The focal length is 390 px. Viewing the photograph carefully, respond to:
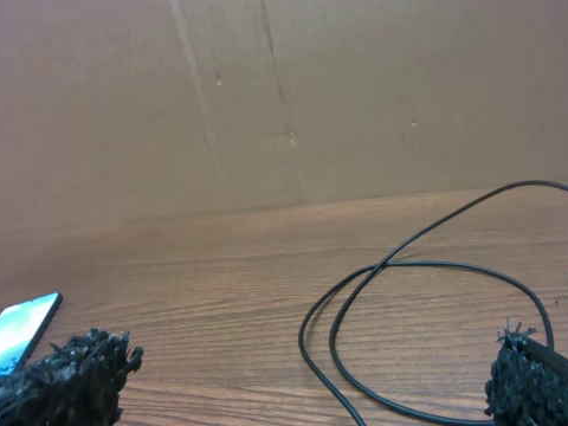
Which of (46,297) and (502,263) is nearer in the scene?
(502,263)

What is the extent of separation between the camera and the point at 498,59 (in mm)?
495

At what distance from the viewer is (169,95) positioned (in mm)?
649

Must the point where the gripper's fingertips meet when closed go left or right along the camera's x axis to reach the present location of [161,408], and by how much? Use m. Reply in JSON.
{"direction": "left", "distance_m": 0.113}

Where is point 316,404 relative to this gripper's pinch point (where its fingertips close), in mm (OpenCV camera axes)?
(19, 118, 211)

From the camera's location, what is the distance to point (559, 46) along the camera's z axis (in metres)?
0.47

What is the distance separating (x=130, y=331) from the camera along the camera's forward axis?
0.45 m

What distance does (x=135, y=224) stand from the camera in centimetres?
76.5

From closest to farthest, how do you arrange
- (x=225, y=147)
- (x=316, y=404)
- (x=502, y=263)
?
(x=316, y=404)
(x=502, y=263)
(x=225, y=147)

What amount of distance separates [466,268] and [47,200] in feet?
2.63

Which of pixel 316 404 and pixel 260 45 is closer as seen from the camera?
pixel 316 404

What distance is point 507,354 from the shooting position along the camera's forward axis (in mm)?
87

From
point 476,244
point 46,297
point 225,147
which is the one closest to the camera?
point 476,244

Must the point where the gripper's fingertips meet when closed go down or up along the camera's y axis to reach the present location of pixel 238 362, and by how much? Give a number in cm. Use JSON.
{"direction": "down", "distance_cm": 10.7}

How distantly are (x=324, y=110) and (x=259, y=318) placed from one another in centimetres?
33.5

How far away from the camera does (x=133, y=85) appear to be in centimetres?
66.0

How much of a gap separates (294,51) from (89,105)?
0.38m

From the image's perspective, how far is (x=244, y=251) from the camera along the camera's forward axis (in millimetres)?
562

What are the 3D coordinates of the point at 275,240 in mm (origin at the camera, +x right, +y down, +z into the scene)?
(-12, 41, 570)

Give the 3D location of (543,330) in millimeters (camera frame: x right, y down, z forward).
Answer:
(223, 101, 311)

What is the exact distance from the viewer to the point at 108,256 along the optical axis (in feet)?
2.16

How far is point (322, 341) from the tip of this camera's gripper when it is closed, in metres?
0.29

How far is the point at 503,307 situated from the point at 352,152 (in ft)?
1.10

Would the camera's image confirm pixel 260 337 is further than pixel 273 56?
No

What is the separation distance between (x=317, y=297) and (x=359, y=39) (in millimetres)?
363

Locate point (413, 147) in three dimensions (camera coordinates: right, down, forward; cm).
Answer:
(20.0, -10.1, 57.7)

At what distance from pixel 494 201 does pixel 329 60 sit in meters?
0.31
